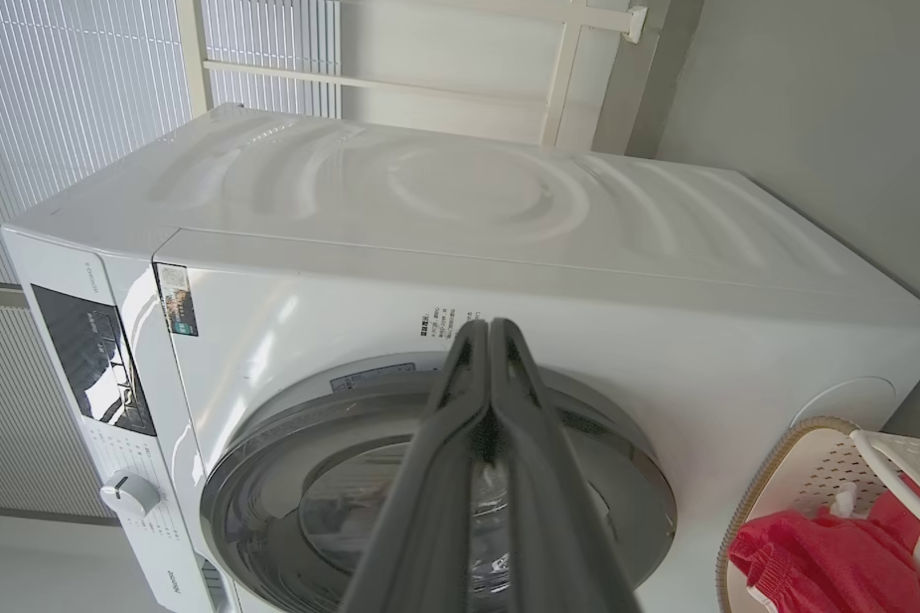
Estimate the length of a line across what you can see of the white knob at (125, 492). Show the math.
Physical size ≈ 5.7 cm
Edges: (107, 480), (151, 509)
Size in the image = √((151 - 107)² + (509 - 480)²) = 53 px
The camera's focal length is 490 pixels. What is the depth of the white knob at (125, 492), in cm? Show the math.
Distance from the camera = focal length · physical size / size in the image = 490 · 5.7 / 53 = 52.7 cm
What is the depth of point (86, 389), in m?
0.45
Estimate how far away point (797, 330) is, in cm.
40.0
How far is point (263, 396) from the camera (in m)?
0.45
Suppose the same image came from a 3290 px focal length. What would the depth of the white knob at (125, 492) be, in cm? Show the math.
Distance from the camera = focal length · physical size / size in the image = 3290 · 5.7 / 53 = 353.8 cm
